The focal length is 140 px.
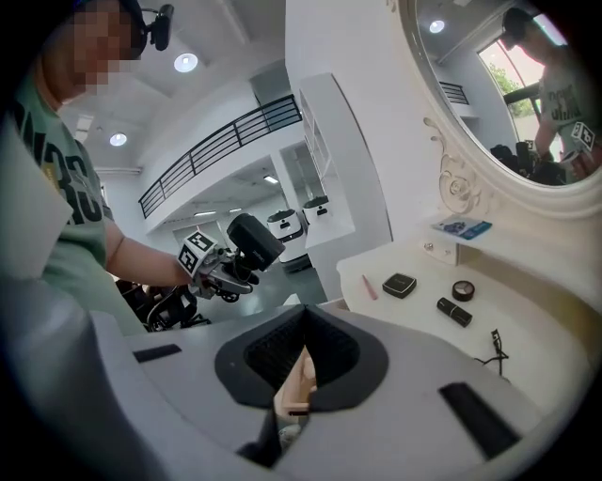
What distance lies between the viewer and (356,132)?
0.769 meters

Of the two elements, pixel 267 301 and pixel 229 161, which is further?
pixel 229 161

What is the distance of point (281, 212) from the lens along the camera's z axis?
2394mm

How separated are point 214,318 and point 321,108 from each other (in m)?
2.850

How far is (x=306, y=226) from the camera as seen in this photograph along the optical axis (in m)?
2.679

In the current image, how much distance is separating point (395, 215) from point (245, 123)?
3.748 meters

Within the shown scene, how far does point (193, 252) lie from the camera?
0.854 ft

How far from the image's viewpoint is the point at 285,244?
7.792 feet

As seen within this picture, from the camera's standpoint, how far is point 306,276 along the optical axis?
7.223 feet

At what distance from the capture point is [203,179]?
3.030 m

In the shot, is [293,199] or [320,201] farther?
[293,199]

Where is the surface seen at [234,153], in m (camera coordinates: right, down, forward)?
(-1.603, -1.929, 2.808)

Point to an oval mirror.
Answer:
(508, 85)

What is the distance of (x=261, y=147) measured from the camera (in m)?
2.729

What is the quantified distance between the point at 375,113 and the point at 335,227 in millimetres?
908

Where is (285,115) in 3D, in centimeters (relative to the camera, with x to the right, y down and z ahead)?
(-42.9, -276.8, 262.1)

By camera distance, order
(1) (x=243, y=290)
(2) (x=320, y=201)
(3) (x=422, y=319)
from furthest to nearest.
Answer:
(2) (x=320, y=201), (1) (x=243, y=290), (3) (x=422, y=319)

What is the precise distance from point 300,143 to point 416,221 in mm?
2928
